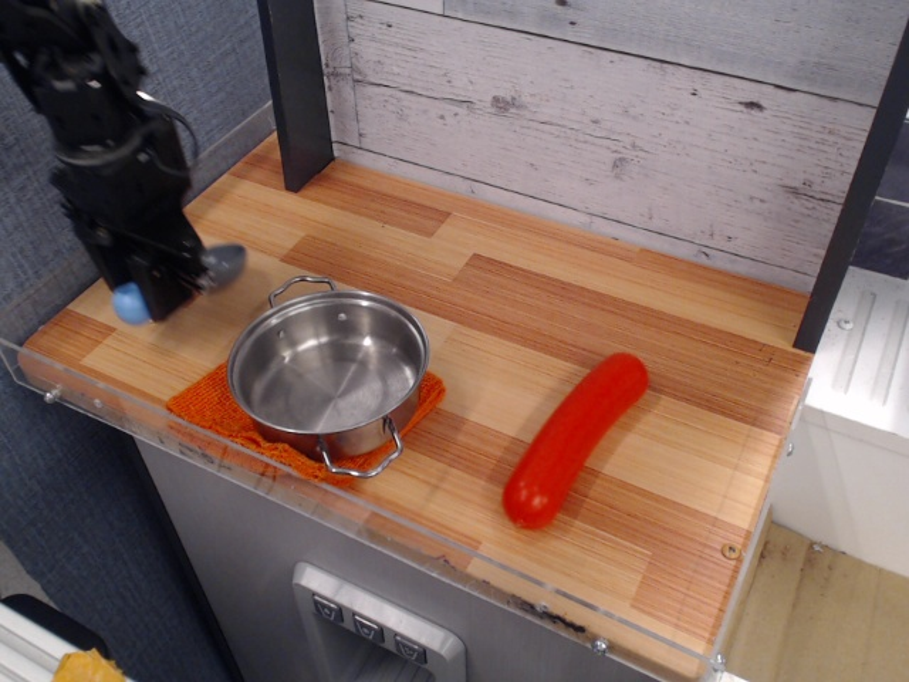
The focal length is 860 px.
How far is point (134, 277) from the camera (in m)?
0.485
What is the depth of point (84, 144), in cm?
39.1
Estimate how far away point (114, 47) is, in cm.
36.6
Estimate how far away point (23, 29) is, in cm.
31.5
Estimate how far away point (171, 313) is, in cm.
47.2
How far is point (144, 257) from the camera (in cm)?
43.3
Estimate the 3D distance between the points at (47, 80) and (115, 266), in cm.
12.3
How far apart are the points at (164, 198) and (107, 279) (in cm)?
6.8
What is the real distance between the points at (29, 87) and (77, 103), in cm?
2.3
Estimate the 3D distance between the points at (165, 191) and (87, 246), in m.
0.058
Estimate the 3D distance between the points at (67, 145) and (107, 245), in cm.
7.6
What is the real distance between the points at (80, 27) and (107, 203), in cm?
10.0
